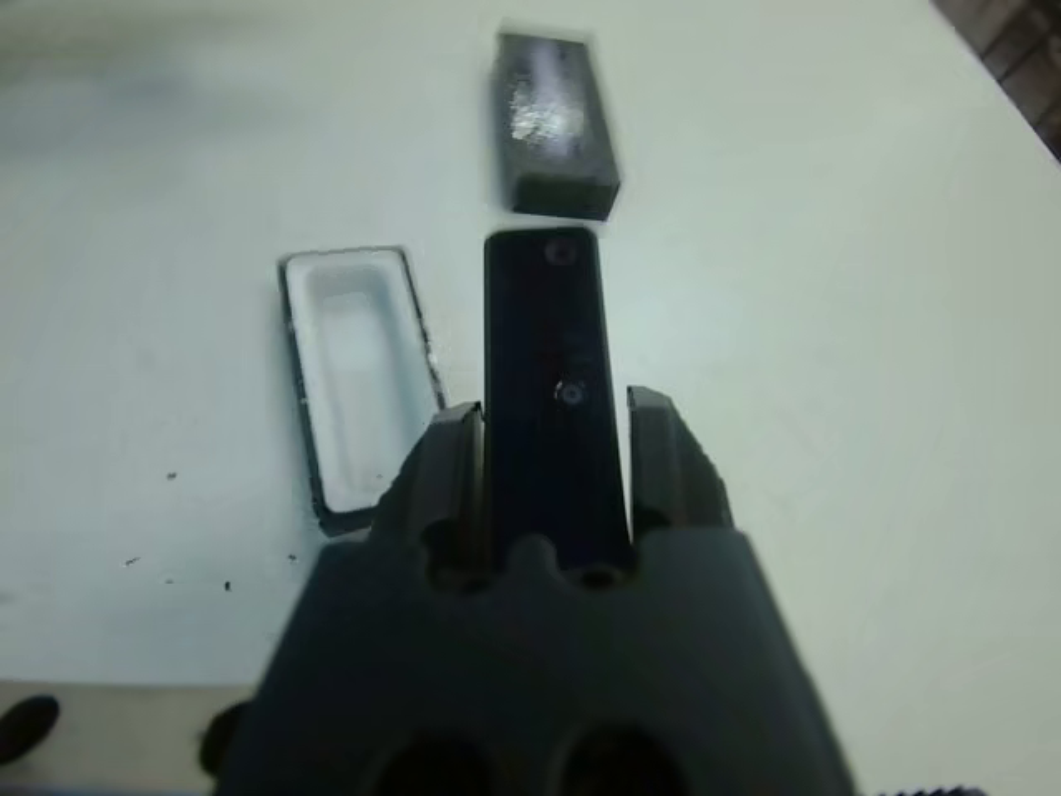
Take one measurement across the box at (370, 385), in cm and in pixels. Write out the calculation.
Actual size ≈ 4.9 cm
Endpoints: (298, 397), (437, 375)
Size in pixels = √((437 - 298)² + (397 - 375)²) = 141 px
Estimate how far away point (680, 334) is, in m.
0.25
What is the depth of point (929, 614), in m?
0.23
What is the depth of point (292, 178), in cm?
23.0
